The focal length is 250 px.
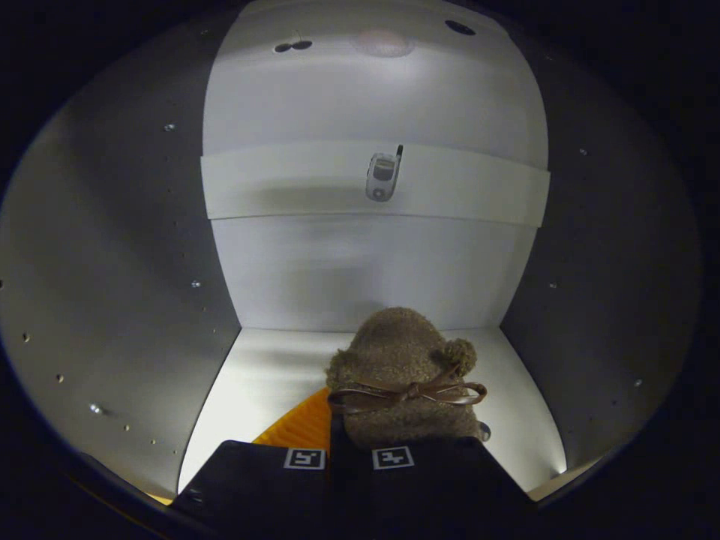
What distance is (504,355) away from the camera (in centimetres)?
23.3

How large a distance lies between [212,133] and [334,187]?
0.135 m

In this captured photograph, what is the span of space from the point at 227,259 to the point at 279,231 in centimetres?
7.0

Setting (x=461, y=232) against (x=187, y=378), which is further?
(x=461, y=232)

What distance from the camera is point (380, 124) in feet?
0.561

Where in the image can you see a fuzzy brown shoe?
(401, 367)

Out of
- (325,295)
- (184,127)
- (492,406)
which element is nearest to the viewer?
(184,127)

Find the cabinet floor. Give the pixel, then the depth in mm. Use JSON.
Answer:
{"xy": [526, 419], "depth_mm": 147}

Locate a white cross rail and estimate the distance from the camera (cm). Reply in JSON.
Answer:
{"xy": [286, 181], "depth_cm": 19.2}

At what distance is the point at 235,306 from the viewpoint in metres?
0.260

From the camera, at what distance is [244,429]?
0.491ft

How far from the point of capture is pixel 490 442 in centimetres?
13.4

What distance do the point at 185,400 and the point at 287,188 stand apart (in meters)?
0.232

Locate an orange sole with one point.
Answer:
[301, 427]

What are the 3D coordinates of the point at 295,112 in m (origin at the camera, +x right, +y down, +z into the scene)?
(-0.052, -0.154, 0.162)

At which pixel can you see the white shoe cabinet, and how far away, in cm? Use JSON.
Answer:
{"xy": [375, 262], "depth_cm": 23.5}

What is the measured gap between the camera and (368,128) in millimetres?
173

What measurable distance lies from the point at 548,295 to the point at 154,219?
0.357 m

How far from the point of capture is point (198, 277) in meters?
0.191

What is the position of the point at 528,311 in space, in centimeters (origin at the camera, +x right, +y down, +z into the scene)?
(19.3, 5.2, 23.0)

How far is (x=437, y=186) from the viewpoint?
7.79 inches

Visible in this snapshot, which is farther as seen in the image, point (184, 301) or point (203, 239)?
point (203, 239)

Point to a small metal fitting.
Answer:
[485,432]
